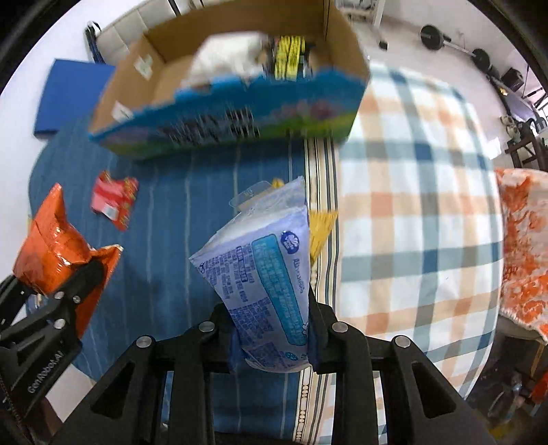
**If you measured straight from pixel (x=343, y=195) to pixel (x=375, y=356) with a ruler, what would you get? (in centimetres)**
21.7 centimetres

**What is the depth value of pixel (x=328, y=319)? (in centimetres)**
8.4 centimetres

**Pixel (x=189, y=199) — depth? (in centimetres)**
28.9 centimetres

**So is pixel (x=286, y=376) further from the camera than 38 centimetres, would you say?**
no

